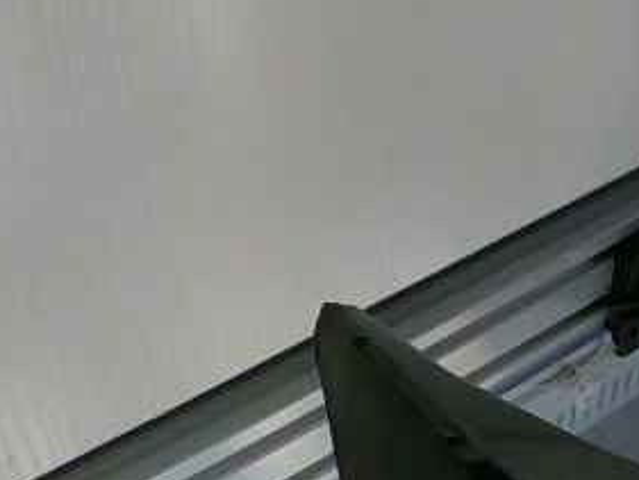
the surface at [239, 351] to the surface at [164, 255] dist	58 mm
the surface at [7, 23] to the surface at [201, 467] dist	188 mm
the surface at [35, 478] to the surface at [412, 133] dist	178 mm
greater camera distance (the surface at [274, 442], the surface at [35, 478])	the surface at [274, 442]
depth of the surface at [7, 23]	214 mm
the surface at [164, 255] z-depth	279 mm
the surface at [412, 133] depth value	328 mm
